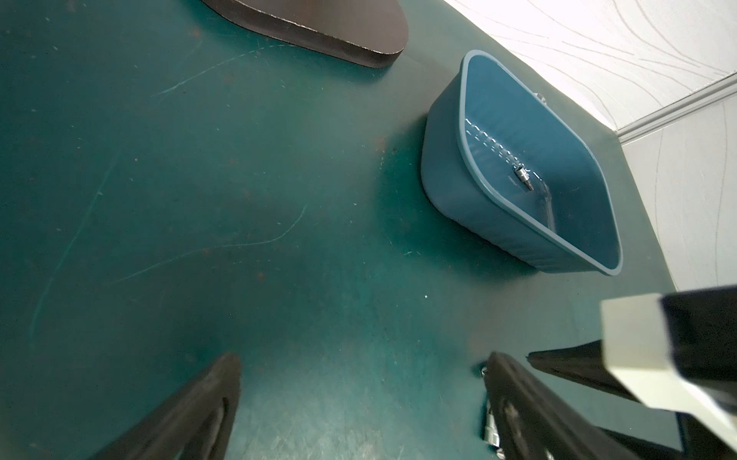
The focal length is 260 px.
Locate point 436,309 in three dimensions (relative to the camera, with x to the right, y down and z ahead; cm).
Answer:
(5.9, 6.6, 21.2)

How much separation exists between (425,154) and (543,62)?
1.484 ft

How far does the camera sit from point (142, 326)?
123 millimetres

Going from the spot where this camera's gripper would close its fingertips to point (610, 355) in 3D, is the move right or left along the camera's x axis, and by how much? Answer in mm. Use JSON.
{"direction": "right", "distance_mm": 100}

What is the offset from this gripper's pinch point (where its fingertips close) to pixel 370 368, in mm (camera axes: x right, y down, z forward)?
(3, 40, 76)

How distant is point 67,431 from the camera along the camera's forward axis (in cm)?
10.4

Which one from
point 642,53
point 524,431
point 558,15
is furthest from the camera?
point 642,53

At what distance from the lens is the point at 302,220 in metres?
0.178

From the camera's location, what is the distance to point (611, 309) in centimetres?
11.2

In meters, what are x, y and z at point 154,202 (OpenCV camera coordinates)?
(-0.114, -0.011, 0.140)

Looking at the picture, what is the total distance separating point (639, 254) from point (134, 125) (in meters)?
0.724

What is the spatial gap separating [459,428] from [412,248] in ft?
0.423

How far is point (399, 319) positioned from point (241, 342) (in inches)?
4.20

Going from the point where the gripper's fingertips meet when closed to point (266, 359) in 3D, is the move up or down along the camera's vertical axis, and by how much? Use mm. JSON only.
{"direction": "down", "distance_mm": 21}

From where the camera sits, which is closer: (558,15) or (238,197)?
(238,197)

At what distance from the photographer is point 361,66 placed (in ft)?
0.831

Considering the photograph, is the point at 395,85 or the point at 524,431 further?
the point at 395,85

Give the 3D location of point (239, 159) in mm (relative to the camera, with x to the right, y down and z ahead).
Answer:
(-82, -40, 169)

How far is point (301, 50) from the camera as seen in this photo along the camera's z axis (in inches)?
8.75

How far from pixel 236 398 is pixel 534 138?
366 millimetres

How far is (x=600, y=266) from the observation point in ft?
0.783

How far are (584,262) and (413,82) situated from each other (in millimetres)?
239

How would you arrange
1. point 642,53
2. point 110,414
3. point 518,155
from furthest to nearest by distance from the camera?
point 642,53, point 518,155, point 110,414

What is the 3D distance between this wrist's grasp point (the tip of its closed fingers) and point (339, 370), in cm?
7.7

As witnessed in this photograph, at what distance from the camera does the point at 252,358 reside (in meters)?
0.141

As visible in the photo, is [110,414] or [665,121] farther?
[665,121]

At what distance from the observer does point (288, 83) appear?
0.675ft
